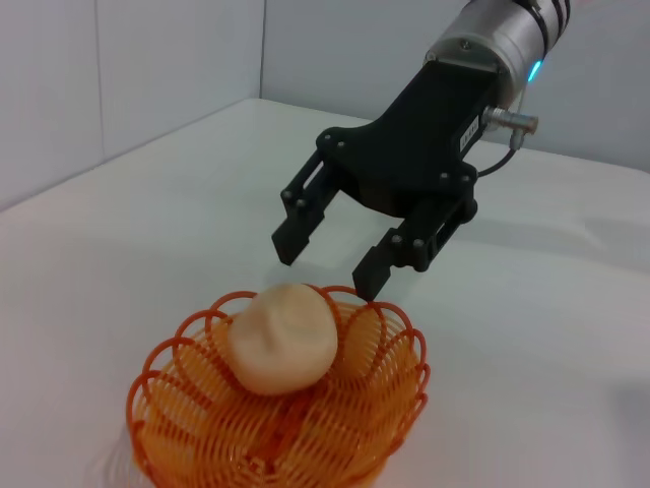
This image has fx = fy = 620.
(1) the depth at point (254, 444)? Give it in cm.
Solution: 33.0 cm
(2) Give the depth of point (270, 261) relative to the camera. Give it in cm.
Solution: 50.6 cm
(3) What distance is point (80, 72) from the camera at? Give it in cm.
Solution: 58.0 cm
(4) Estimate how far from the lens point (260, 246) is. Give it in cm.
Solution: 52.9 cm
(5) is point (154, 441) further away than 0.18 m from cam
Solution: yep
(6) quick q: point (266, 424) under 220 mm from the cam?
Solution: nope
